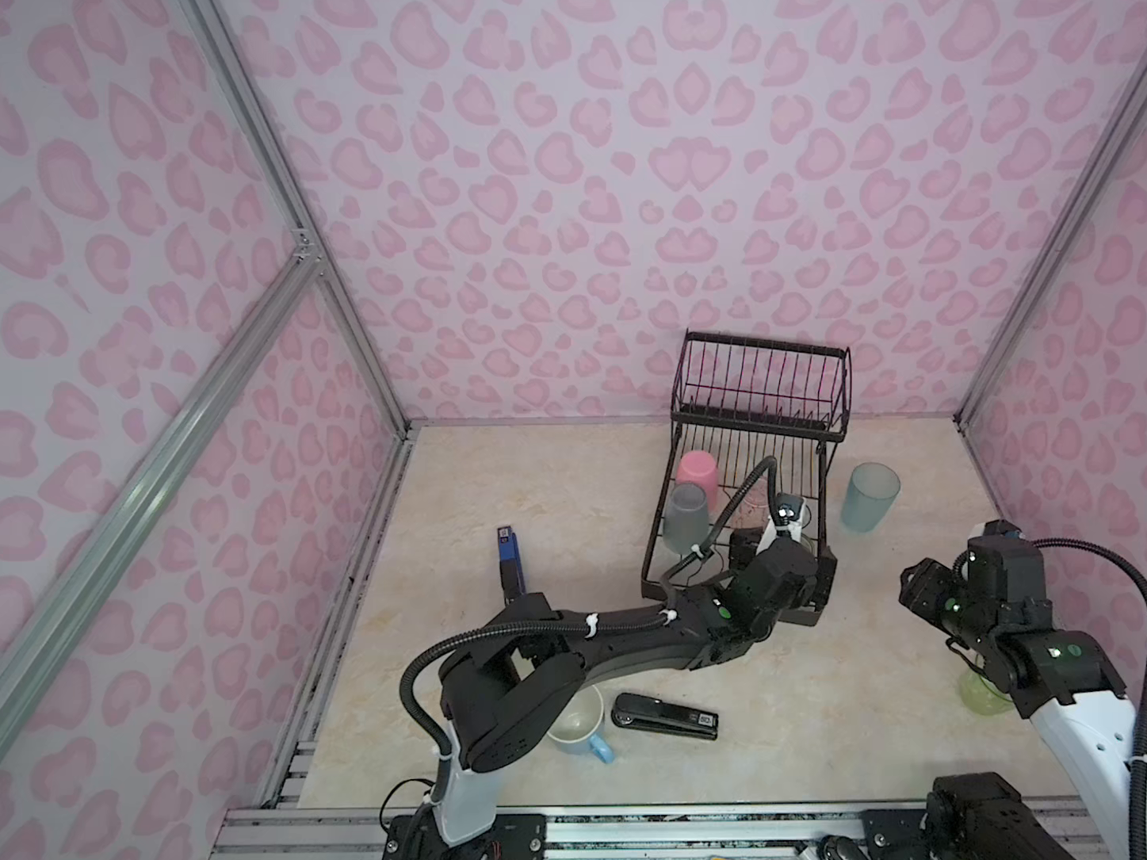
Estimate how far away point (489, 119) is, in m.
0.837
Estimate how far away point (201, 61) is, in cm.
73.4
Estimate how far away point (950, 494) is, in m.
1.115
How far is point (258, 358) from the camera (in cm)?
79.0
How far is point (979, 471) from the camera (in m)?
1.199
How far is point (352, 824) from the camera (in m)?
0.782
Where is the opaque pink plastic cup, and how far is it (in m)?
(699, 467), 0.989 m
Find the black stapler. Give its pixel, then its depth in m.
(630, 709), 0.806 m
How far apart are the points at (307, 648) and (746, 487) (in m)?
0.800
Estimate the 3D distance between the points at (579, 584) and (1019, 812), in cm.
65.0
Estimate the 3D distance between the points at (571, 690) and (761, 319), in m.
0.804
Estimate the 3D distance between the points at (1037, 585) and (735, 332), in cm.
67.1
